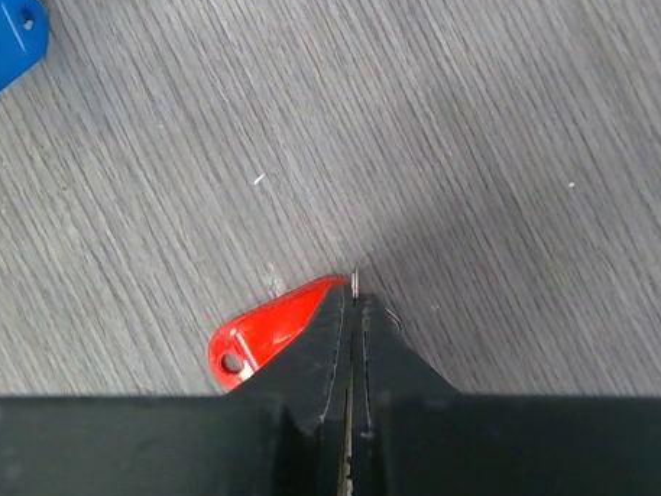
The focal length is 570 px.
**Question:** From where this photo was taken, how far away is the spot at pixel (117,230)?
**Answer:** 16.7 cm

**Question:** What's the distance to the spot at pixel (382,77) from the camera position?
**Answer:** 15.2 cm

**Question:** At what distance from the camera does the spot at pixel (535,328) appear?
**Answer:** 15.1 cm

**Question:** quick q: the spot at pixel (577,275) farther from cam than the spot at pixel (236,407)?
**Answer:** yes

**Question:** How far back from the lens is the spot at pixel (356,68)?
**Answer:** 15.3 cm

